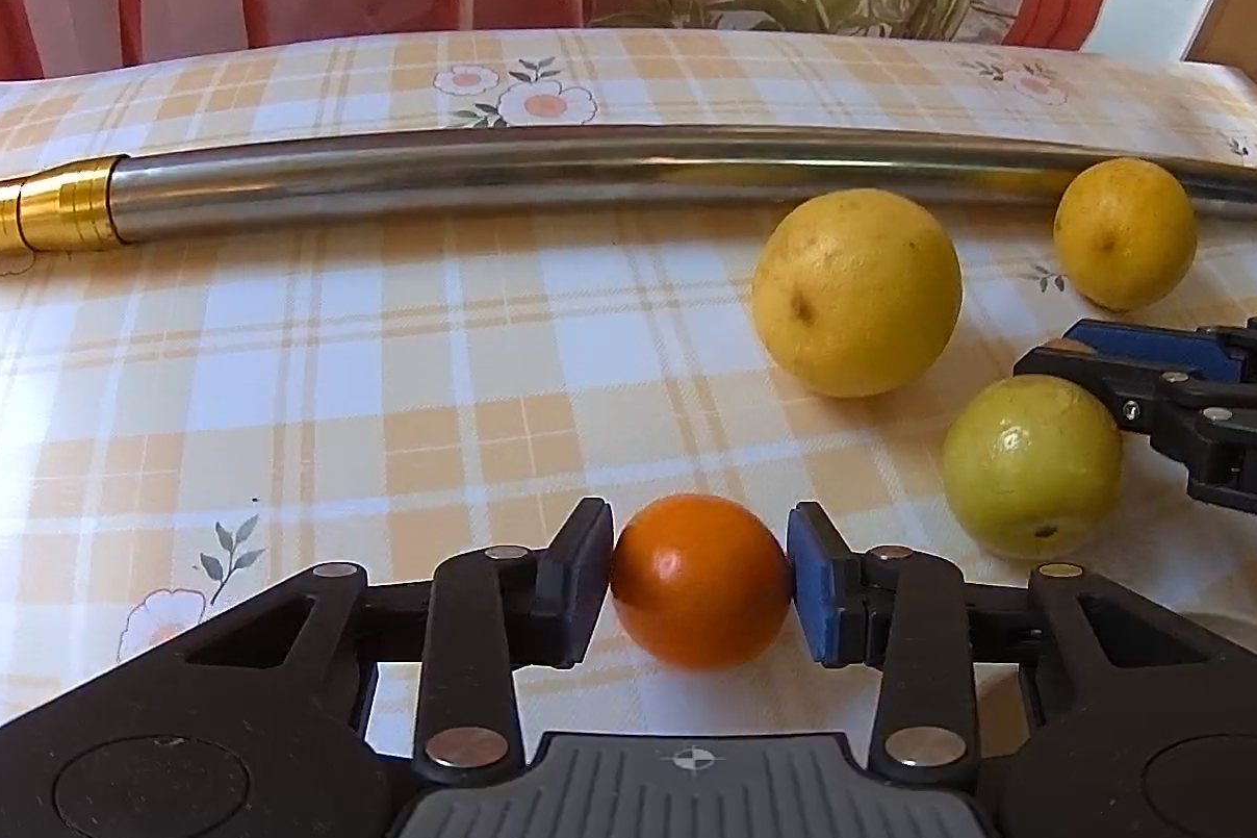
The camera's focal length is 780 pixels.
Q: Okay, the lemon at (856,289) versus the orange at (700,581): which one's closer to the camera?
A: orange
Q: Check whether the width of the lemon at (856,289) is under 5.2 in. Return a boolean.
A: True
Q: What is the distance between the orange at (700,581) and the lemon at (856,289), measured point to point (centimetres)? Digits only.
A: 8.5
